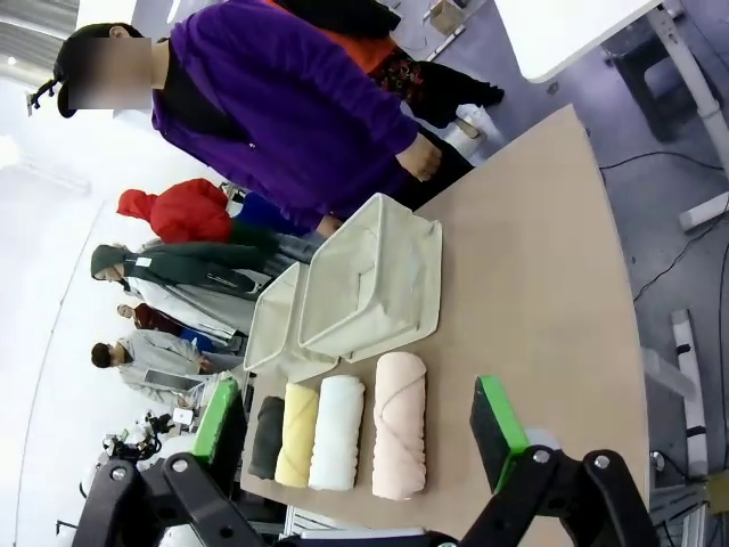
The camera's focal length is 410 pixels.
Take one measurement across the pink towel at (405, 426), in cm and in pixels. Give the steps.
Real size ≈ 6.8 cm
Opposite edges: (376, 426), (423, 426)
Apparent size = 423 − 376 = 47 px
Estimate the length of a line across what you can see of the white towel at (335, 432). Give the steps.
Real size ≈ 7.6 cm
Opposite edges: (316, 430), (358, 435)
Apparent size = √((358 − 316)² + (435 − 430)²) = 42 px
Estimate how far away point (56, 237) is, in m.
4.53
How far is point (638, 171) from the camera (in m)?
1.21
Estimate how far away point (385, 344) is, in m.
0.72
